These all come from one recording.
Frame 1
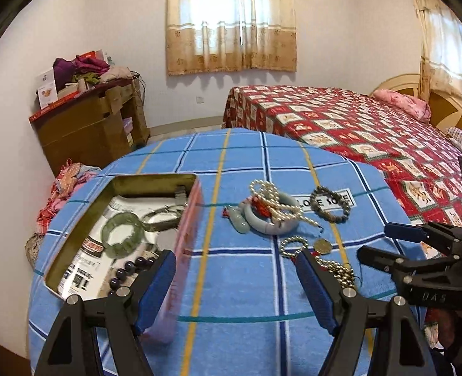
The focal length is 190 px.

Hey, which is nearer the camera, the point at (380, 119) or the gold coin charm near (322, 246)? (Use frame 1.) The gold coin charm near (322, 246)
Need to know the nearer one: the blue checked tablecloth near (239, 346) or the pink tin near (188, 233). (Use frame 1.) The blue checked tablecloth
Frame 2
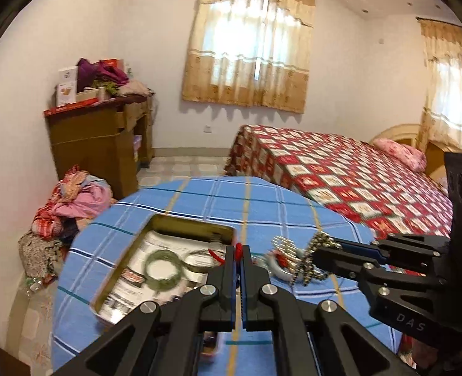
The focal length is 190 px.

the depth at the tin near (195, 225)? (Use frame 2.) 0.303 m
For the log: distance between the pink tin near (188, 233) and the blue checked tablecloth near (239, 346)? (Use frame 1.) 0.119 m
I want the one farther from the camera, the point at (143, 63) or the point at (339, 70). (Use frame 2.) The point at (339, 70)
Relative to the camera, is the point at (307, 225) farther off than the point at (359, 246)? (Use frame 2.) Yep
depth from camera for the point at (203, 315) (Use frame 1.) 0.144 m
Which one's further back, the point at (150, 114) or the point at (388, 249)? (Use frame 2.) The point at (150, 114)
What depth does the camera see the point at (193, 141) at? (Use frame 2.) 2.282 m
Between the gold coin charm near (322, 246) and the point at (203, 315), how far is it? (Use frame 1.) 0.148 m
